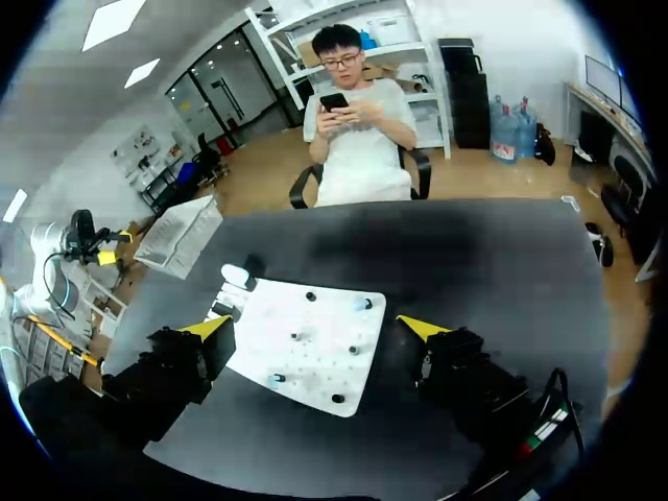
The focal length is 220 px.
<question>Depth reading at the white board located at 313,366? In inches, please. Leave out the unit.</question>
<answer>9.4</answer>
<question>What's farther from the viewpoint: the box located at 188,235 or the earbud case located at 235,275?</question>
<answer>box</answer>
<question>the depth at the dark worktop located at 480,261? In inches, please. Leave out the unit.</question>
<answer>9.6</answer>
